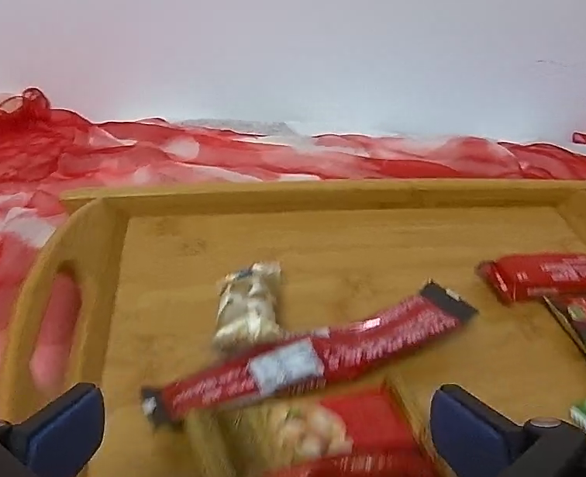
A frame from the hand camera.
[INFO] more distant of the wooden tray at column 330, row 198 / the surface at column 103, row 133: The surface at column 103, row 133.
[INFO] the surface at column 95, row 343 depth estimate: 25.7cm.
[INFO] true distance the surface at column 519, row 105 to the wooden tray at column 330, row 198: 32.9cm.
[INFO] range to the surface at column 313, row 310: 29.2cm.
